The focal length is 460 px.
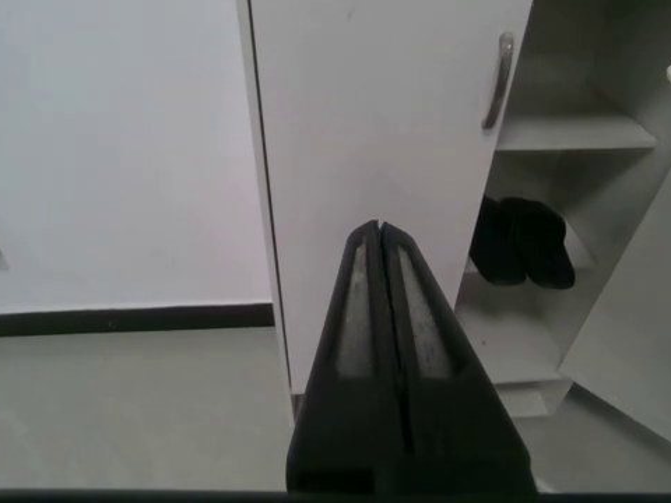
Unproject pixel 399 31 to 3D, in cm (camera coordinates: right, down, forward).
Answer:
(5.2, -18.1, 37.5)

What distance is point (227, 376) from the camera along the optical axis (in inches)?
35.80

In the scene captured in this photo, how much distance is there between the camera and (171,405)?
865 mm

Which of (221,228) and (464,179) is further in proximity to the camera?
(221,228)

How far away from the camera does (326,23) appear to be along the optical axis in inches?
14.29

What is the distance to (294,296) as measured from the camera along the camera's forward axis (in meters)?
0.567

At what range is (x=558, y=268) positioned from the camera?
647 mm

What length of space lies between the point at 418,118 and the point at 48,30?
51.4 centimetres

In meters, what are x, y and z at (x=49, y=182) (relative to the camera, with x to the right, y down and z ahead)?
(-0.467, -0.113, 0.747)

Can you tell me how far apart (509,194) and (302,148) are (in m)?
0.509

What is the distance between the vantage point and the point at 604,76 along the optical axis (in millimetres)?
648

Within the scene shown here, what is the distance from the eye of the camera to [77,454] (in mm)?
800

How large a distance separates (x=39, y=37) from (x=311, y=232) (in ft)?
1.511

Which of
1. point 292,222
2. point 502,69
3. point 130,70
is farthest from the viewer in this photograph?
point 130,70

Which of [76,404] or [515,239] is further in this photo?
[76,404]

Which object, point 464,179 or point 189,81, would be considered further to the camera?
point 189,81

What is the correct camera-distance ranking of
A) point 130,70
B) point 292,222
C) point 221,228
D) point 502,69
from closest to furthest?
point 502,69 → point 292,222 → point 130,70 → point 221,228

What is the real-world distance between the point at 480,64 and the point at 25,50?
0.594 m

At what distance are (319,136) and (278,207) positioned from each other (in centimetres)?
9.0

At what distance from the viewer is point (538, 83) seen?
676 millimetres

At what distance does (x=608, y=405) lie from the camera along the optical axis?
0.871 m

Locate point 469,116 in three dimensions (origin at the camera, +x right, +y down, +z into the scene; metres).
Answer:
(0.127, -0.128, 0.433)

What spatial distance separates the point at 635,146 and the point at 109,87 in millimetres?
704
